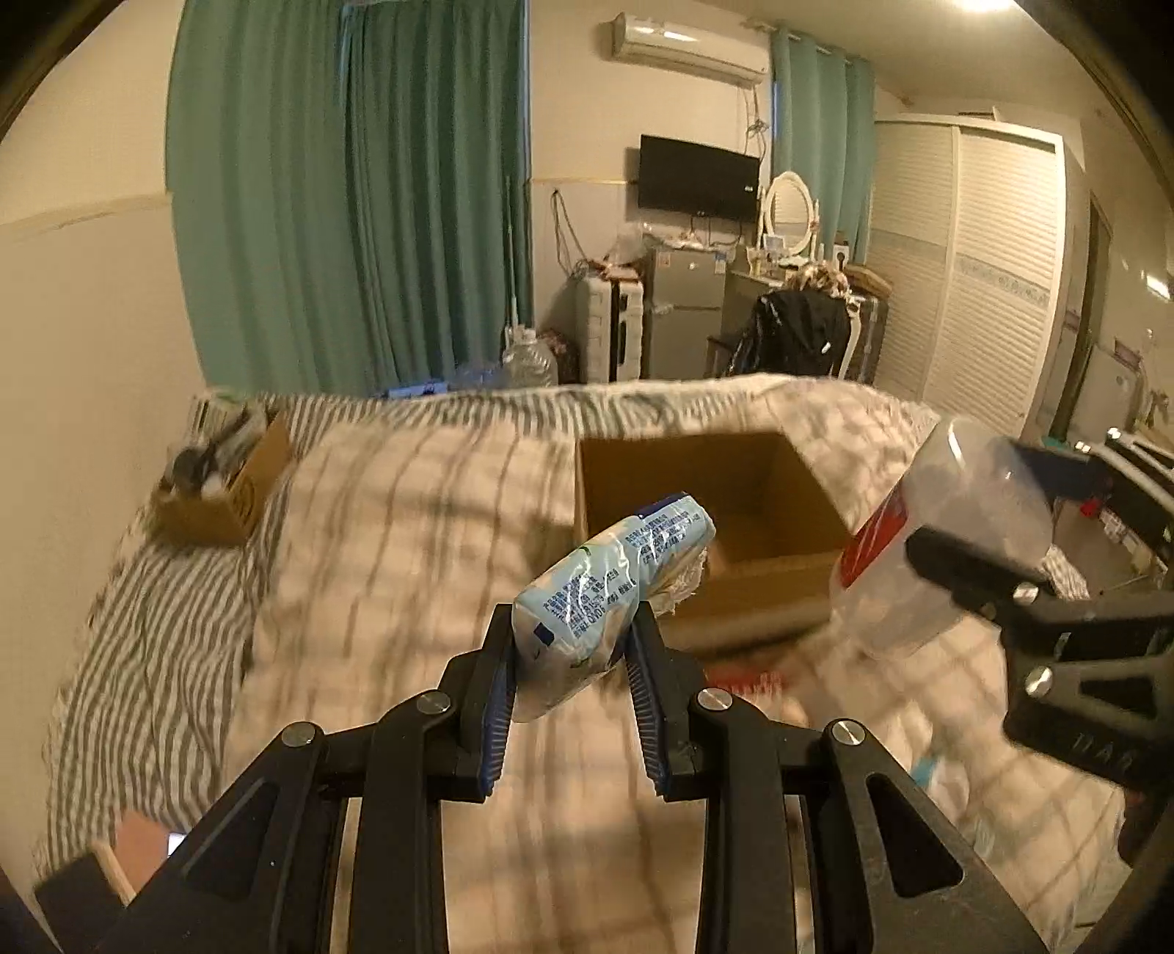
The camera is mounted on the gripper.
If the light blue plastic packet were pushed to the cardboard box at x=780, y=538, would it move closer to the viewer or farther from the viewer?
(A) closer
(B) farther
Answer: B
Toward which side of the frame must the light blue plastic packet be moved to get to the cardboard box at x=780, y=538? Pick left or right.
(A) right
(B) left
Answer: A
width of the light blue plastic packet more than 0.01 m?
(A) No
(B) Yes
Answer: B
